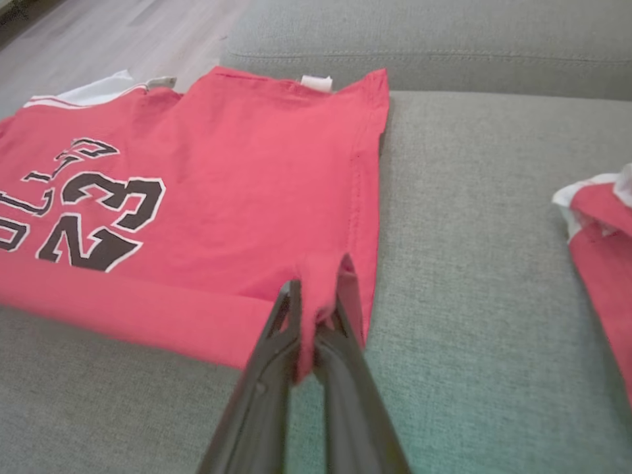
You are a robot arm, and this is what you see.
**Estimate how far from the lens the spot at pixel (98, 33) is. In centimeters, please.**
146.4

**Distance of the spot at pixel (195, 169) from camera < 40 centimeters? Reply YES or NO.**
YES

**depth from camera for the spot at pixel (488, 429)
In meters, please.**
0.124

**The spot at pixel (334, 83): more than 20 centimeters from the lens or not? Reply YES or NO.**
YES

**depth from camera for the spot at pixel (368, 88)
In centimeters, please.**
26.8

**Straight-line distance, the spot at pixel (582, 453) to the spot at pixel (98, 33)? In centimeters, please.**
200.6

